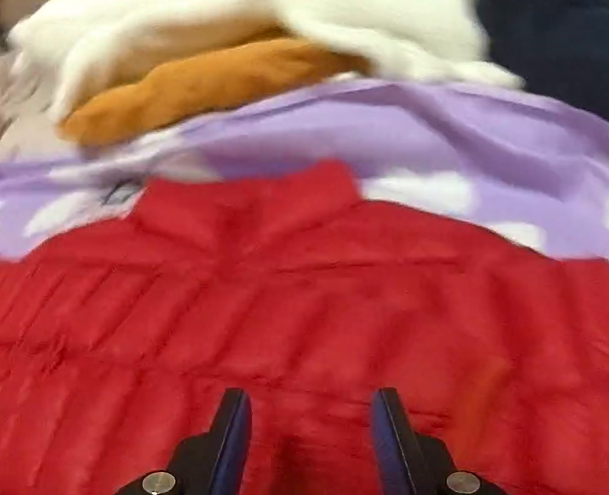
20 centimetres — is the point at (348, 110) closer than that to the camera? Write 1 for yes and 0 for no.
0
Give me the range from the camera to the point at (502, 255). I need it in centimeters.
22.4 centimetres.
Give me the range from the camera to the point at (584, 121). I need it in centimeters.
Roughly 29.6 centimetres from the viewpoint.
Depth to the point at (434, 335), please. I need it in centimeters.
I'd say 17.8 centimetres.
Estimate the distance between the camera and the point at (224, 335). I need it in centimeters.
18.9 centimetres, roughly.
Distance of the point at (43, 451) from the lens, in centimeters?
Looks like 15.8 centimetres.
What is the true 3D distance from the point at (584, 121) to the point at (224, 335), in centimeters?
Straight line: 31.5 centimetres.
